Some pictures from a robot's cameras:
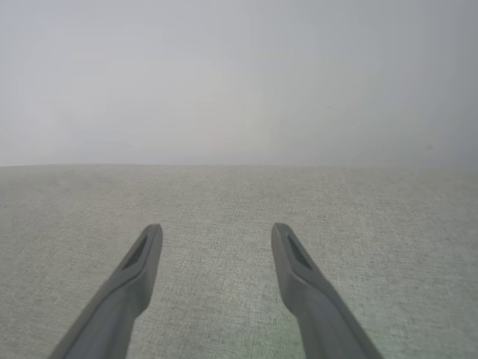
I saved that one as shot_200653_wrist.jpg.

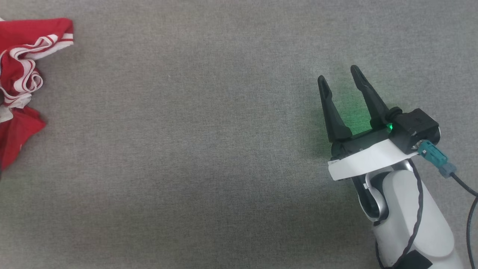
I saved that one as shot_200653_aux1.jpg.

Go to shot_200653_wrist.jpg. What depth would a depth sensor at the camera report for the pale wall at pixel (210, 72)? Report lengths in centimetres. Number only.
46.3
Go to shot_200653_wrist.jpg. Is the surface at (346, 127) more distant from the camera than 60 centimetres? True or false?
false
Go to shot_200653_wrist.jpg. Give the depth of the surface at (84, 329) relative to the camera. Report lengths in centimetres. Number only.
5.8
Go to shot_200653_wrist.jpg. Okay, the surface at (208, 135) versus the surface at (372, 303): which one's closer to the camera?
surface at (372, 303)
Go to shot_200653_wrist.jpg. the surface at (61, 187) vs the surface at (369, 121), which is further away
surface at (369, 121)
